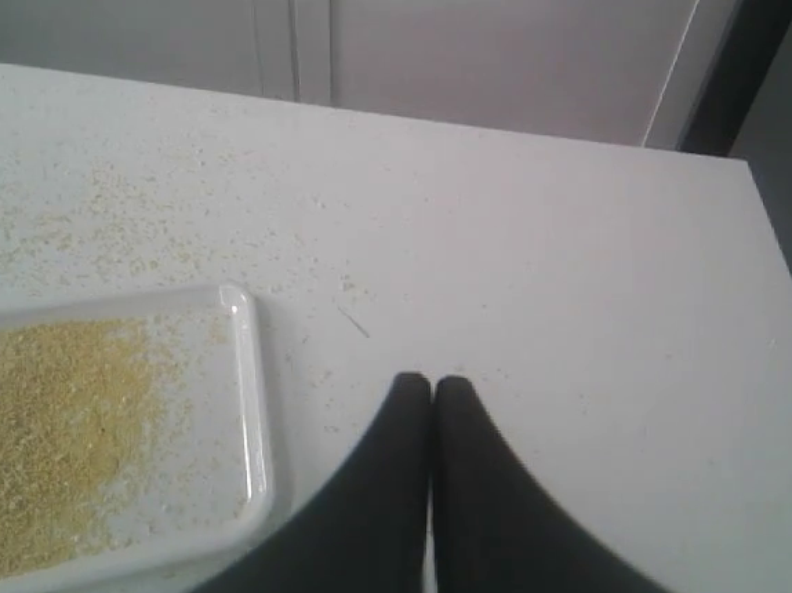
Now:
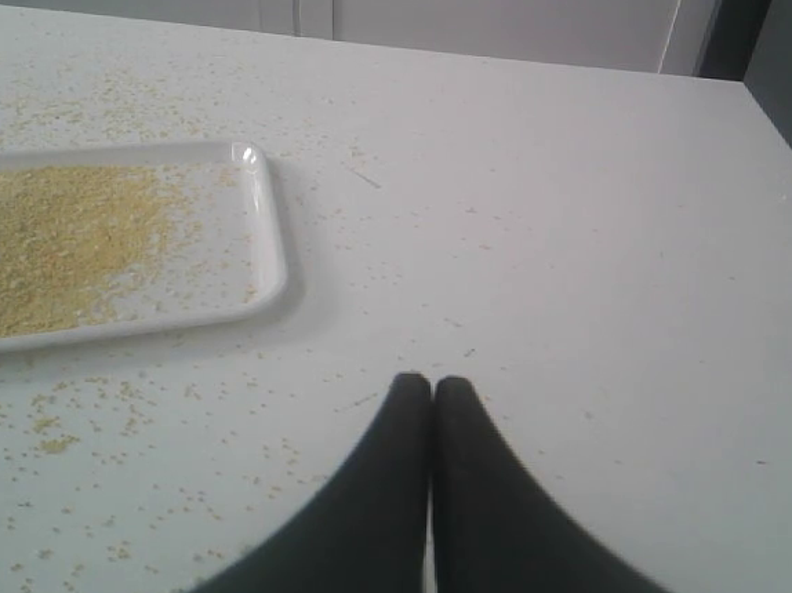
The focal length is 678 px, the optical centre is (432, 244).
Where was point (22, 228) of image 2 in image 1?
[17, 422]
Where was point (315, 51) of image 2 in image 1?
[308, 125]
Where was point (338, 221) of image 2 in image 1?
[328, 389]
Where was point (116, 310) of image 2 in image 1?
[112, 534]
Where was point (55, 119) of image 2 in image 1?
[44, 245]
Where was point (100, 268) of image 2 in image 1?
[94, 474]
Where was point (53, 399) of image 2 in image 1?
out of view
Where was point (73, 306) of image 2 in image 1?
[71, 531]
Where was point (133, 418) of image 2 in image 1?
out of view
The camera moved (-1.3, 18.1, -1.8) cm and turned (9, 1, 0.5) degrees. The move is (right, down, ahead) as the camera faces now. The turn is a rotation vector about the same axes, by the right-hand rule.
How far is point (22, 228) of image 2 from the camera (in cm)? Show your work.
Match in image 1: (17, 422)
Lens distortion: small
Without the rotation = (17, 422) rotated by (-9, -1, -0.5) degrees = (-22, 549)
Disparity in y = 549 − 228 = 321 px
Pixels from centre = 549 − 244 = 305 px
Depth = (focal length × move down − pixels from centre × move ahead) ÷ disparity = (678 × 18.1 − 305 × (-1.8)) ÷ 321 = (12271.8 − (-549)) ÷ 321 = 12820.8 ÷ 321 = 39.9 cm
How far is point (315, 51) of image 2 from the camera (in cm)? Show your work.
Match in image 1: (308, 125)
Lens distortion: small
Without the rotation = (308, 125) rotated by (-9, -1, -0.5) degrees = (297, 234)
Disparity in y = 234 − 51 = 183 px
Pixels from centre = 234 − 244 = -10 px
Depth = (focal length × move down − pixels from centre × move ahead) ÷ disparity = (678 × 18.1 − (-10) × (-1.8)) ÷ 183 = (12271.8 − 18) ÷ 183 = 12253.8 ÷ 183 = 67.0 cm
